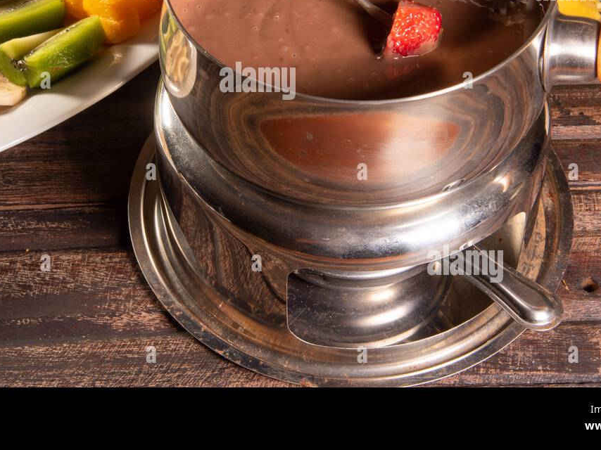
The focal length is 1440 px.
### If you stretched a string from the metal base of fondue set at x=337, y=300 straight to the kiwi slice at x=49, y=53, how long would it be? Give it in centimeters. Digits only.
18.7

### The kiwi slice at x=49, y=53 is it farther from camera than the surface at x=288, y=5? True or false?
True

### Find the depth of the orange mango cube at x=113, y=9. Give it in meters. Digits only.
0.704

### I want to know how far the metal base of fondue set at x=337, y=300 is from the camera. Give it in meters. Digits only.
0.618

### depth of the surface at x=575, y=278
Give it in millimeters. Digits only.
637

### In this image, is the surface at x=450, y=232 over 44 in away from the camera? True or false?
False

